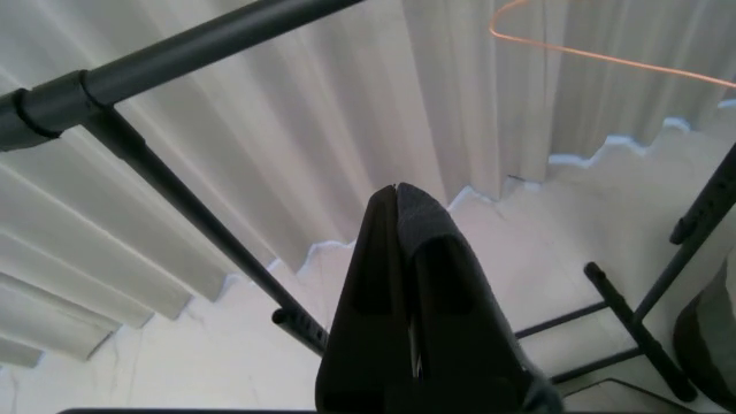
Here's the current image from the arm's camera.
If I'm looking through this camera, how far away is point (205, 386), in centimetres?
129 cm
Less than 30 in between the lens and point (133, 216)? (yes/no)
no
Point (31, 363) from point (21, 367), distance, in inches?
2 in
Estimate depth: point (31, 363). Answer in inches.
60 in
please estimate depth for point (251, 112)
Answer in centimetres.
98 cm
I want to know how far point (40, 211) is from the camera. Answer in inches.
40 in
